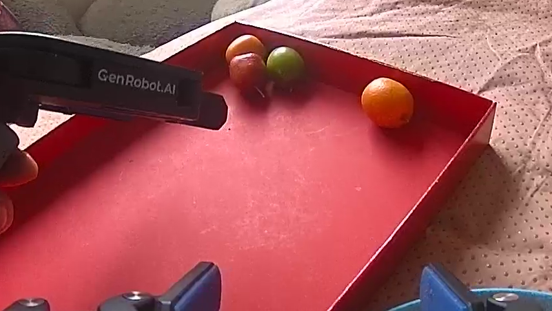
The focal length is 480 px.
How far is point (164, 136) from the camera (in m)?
0.34
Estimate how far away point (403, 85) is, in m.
0.32
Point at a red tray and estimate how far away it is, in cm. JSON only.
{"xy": [306, 202], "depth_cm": 28.2}
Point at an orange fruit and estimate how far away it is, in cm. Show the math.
Position in the image: (388, 103)
Edge pixels: (361, 102), (413, 102)
Size in pixels = 413 − 361 = 52 px
Real size ≈ 3.4 cm
Depth = focal length × real size / size in pixels = 480 × 3.4 / 52 = 31.4 cm
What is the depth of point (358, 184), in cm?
28.9
